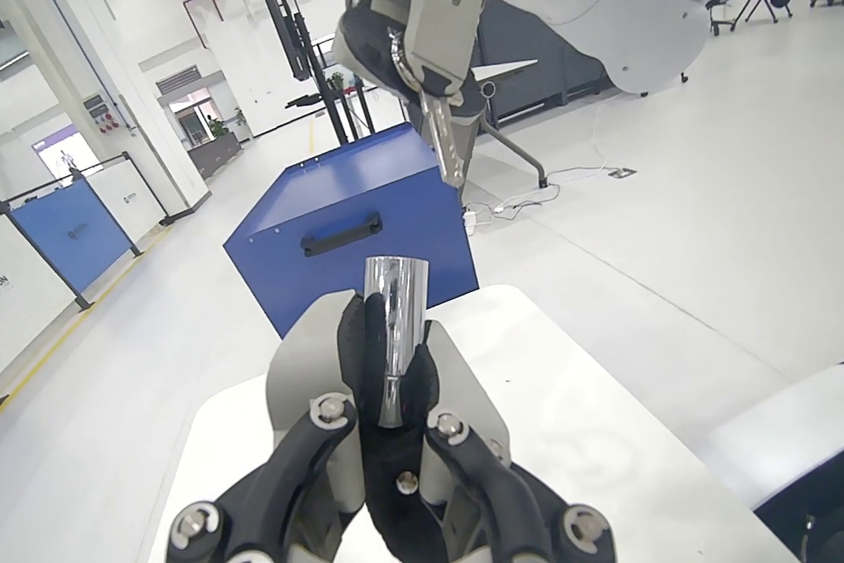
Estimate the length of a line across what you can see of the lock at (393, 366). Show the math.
Real size ≈ 5.4 cm
Edge pixels: (392, 427), (397, 257)
Apparent size = √((397 - 392)² + (427 - 257)²) = 170 px
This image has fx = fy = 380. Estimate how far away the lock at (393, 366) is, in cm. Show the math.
Depth = focal length × real size / apparent size = 380 × 5.4 / 170 = 12.1 cm
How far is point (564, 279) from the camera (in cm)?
165.3
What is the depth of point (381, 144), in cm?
103.9
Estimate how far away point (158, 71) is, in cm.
560.3
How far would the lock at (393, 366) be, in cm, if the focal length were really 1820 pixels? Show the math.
Depth = focal length × real size / apparent size = 1820 × 5.4 / 170 = 57.8 cm
